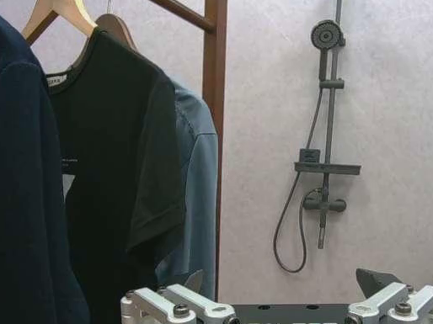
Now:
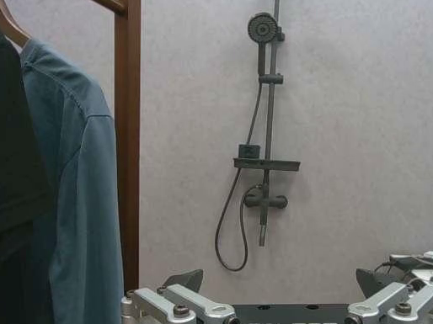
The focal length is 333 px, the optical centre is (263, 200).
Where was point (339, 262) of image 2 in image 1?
[399, 268]
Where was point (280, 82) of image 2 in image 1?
[341, 86]
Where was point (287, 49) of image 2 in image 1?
[348, 54]
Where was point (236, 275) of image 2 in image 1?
[293, 276]
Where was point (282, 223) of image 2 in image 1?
[341, 226]
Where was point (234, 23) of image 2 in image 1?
[296, 31]
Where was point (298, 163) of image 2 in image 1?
[358, 167]
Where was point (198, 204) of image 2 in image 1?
[258, 207]
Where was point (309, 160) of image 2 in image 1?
[369, 164]
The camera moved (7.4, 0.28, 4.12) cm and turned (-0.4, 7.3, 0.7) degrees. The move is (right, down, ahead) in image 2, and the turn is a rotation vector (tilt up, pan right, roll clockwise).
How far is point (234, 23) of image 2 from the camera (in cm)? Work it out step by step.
In image 1: (296, 31)
Lens distortion: small
Corrected for the turn = (296, 31) rotated by (0.4, -7.3, -0.7) degrees = (251, 29)
Shift in x = 251 - 234 = 17 px
Pixels from centre = 251 - 263 = -12 px
Depth = (focal length * move right - pixels from centre * move ahead) / shift = (333 * 7.4 - (-12) * 4.12) / 17 = (2464.2 - (-49.44)) / 17 = 2513.64 / 17 = 147.9 cm
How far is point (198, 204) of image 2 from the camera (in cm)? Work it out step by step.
In image 1: (258, 207)
Lens distortion: small
Corrected for the turn = (258, 207) rotated by (0.4, -7.3, -0.7) degrees = (215, 205)
Shift in x = 215 - 198 = 17 px
Pixels from centre = 215 - 263 = -48 px
Depth = (focal length * move right - pixels from centre * move ahead) / shift = (333 * 7.4 - (-48) * 4.12) / 17 = (2464.2 - (-197.76)) / 17 = 2661.96 / 17 = 156.6 cm
